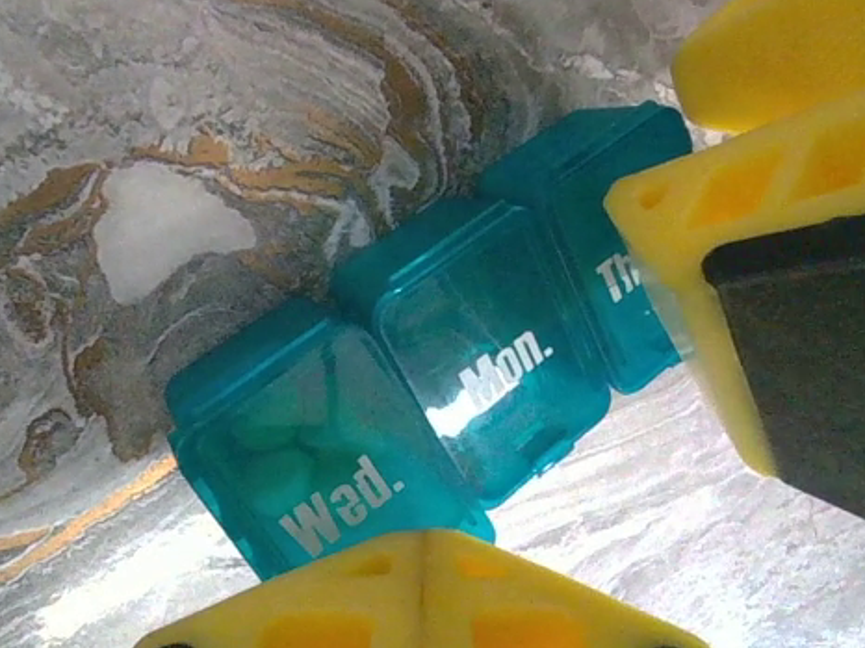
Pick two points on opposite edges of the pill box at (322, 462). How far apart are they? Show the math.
Real span ≈ 2.9 cm
Edge pixels: (224, 527), (414, 403)
Apparent span = √((414 − 224)² + (527 − 403)²) = 227 px
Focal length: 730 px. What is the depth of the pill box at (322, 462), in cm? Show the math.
Distance from the camera = focal length × real span ÷ apparent span = 730 × 2.9 ÷ 227 = 9.3 cm
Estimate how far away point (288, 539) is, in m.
0.095
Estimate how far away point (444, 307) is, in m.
0.097
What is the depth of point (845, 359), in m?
0.066
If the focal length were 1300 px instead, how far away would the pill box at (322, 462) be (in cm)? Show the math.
Distance from the camera = focal length × real span ÷ apparent span = 1300 × 2.9 ÷ 227 = 16.6 cm
